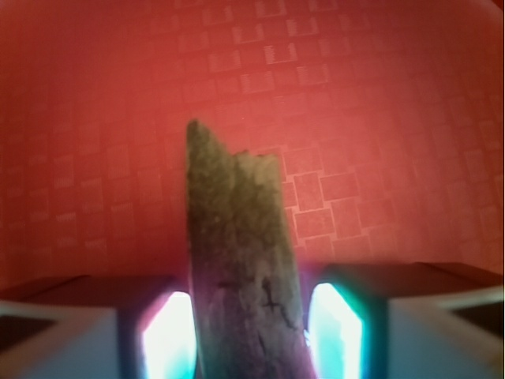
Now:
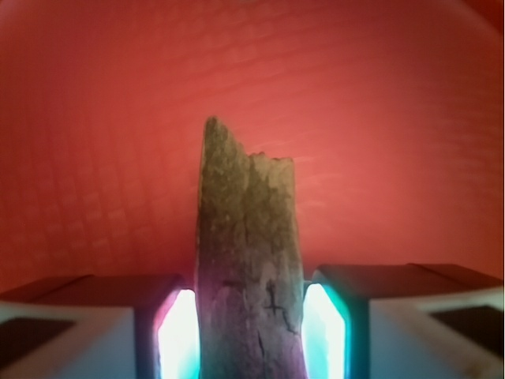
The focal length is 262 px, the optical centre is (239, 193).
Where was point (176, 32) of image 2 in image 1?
out of view
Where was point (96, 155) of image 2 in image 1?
[103, 121]
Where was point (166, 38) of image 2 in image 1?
out of view
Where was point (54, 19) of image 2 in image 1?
out of view
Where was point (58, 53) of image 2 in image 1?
out of view
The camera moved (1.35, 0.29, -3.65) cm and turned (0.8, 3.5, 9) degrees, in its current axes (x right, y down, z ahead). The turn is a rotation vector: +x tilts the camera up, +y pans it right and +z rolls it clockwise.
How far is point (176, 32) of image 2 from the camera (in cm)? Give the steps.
In image 1: out of view, so can't triangulate
Estimated depth ≈ 12.0 cm
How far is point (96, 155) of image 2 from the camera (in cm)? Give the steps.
In image 1: (103, 121)
Lens distortion: small
Corrected for the turn = (103, 121) rotated by (-0.8, -3.5, -9) degrees = (73, 147)
Shift in x = 73 - 96 = -23 px
Pixels from centre = 73 - 239 = -166 px
Depth = (focal length × move right - pixels from centre × move ahead) / shift = (262 × 1.35 - (-166) × (-3.65)) / (-23) = (353.7 - 605.9) / (-23) = -252.2 / (-23) = 11.0 cm
